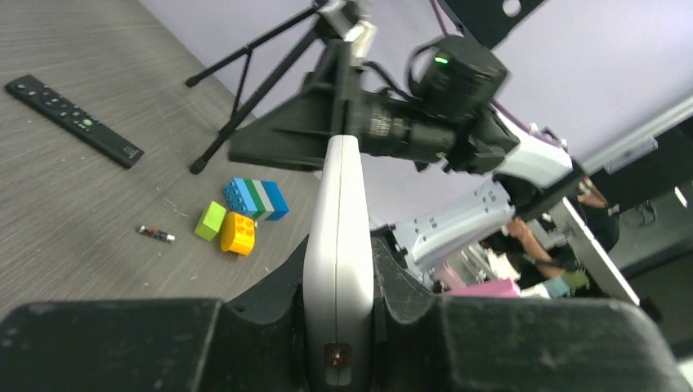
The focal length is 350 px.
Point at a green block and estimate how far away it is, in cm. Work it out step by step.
Pixel: (207, 228)
Edges: (203, 238), (219, 204)
Apparent span = √((219 - 203)² + (238 - 204)²) = 38 px
Real span ≈ 5.4 cm
Distance = focal length × real span / apparent span = 350 × 5.4 / 38 = 49.7 cm
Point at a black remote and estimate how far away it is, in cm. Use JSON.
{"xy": [27, 89], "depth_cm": 41.4}
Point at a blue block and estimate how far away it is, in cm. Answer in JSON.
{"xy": [270, 187], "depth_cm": 63.2}
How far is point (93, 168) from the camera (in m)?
0.431
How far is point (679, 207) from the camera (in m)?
3.925
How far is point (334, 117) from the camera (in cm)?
27.9
